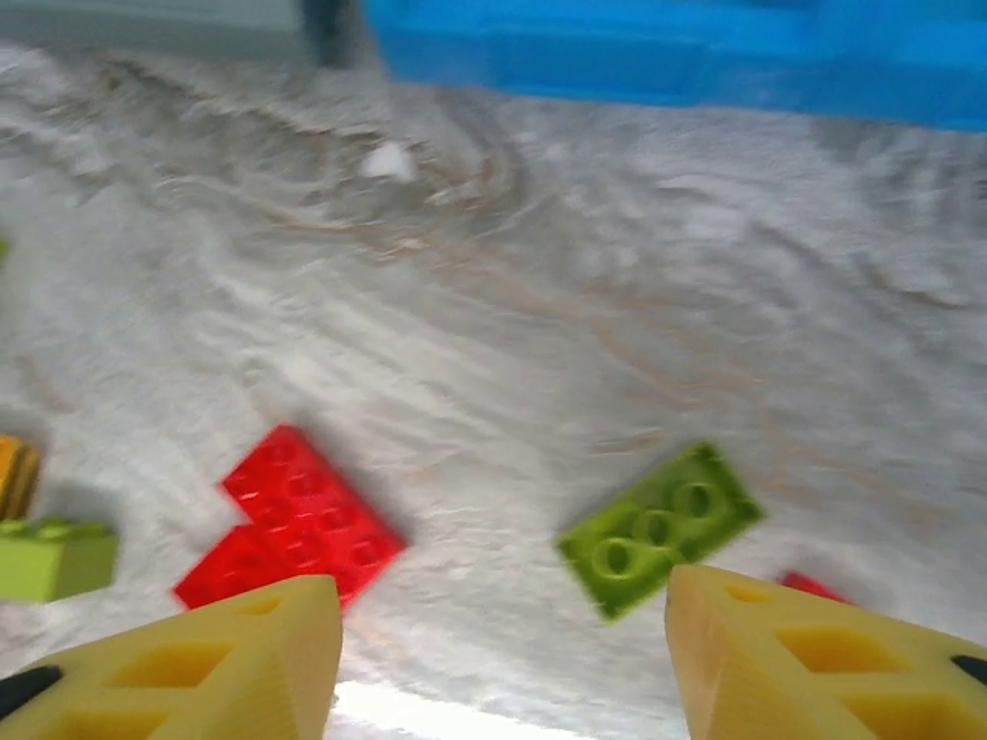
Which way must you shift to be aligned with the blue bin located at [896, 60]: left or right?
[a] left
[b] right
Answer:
b
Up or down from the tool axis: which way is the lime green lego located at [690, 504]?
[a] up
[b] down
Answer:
b
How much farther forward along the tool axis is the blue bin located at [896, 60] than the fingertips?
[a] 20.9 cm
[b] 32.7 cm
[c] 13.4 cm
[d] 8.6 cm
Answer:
c
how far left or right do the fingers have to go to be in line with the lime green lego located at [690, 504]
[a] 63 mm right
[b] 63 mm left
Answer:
a
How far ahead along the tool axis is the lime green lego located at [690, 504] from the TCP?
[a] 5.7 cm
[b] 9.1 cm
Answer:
b
